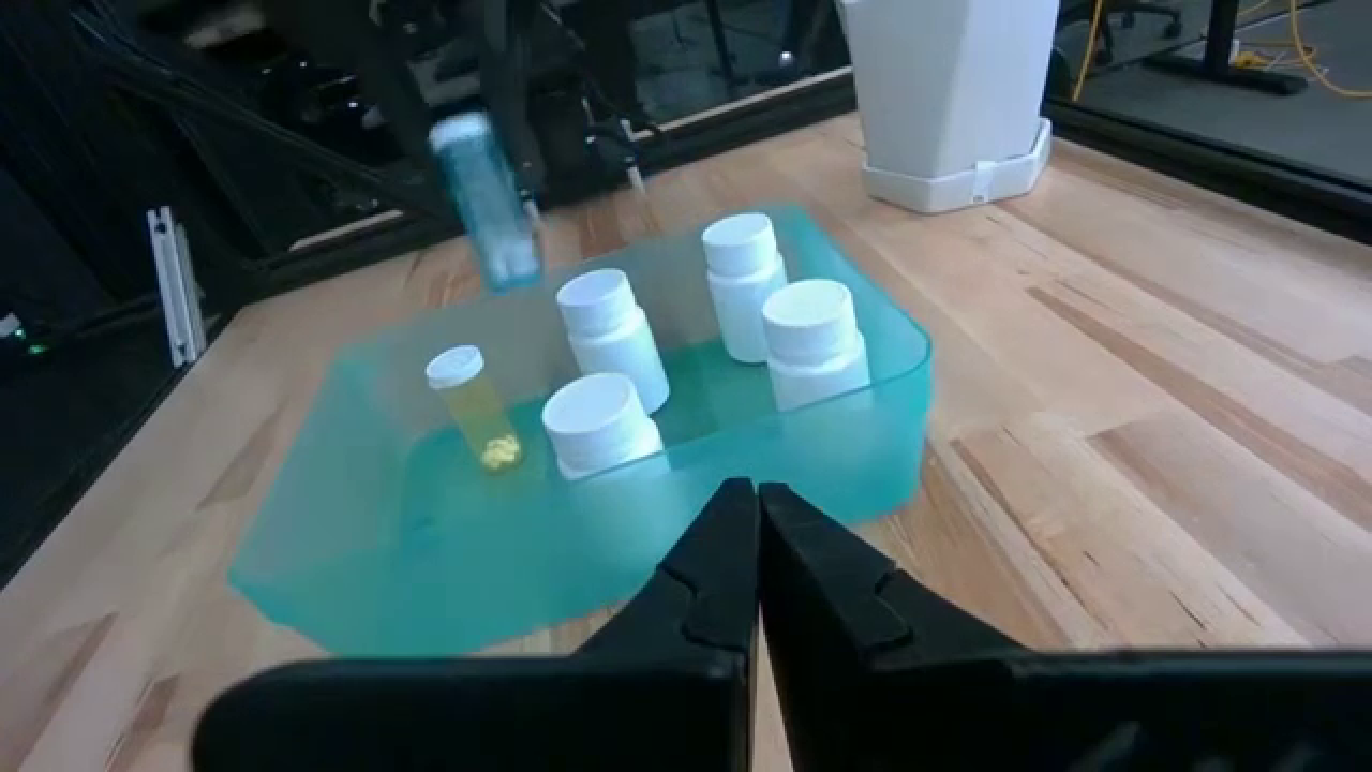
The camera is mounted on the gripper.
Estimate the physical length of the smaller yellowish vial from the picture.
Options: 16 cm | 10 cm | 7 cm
7 cm
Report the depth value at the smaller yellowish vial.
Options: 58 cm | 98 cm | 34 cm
34 cm
